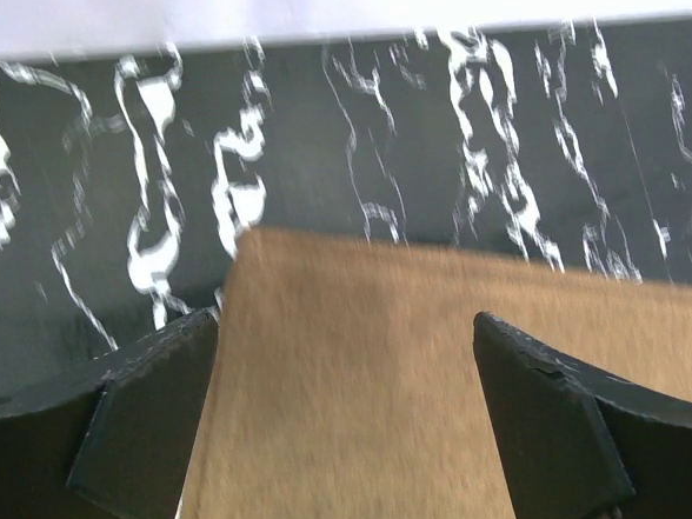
straight-line distance pixel (531, 114) to pixel (530, 498) (mm): 199
pixel (261, 226) z distance from camera (mm): 206
depth to pixel (541, 59) (mm): 249
spatial distance pixel (261, 226) to pixel (541, 59) (mm): 179
